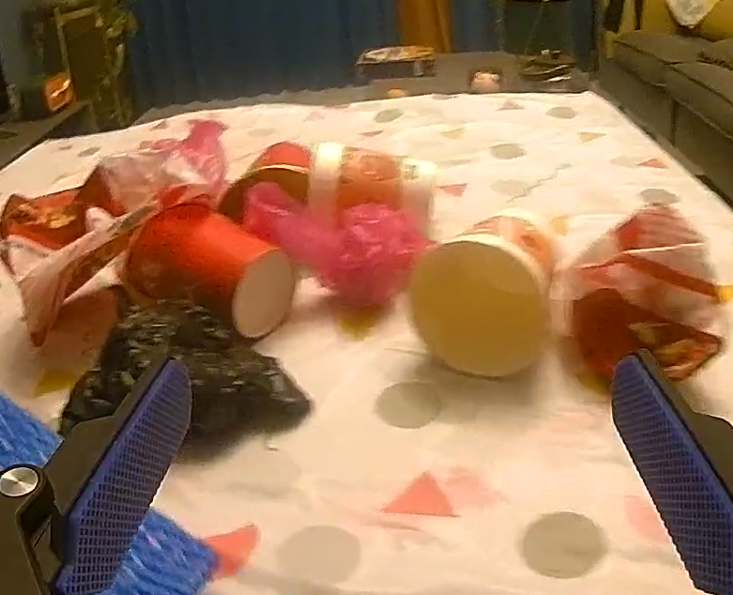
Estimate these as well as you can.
the patterned tablecloth at (450, 536) distance from viewpoint ... 210 mm.
closer one (point (276, 157), the crumpled black bag at (236, 380)) ... The crumpled black bag at (236, 380).
closer to camera (the red paper cup at (206, 268) vs the cream-bottomed cup at (482, 292)) ... The cream-bottomed cup.
farther item, the red crumpled wrapper at (647, 297) vs point (481, 38) ... Point (481, 38).
spatial distance the cream-bottomed cup at (482, 292) to the patterned tablecloth at (450, 536) ... 110 mm.
estimated depth of point (609, 128) ... 558 mm.
the crumpled black bag at (236, 380)–the red crumpled wrapper at (647, 297) distance ... 188 mm.
est. distance the red paper cup at (206, 268) to point (455, 560) ... 192 mm.
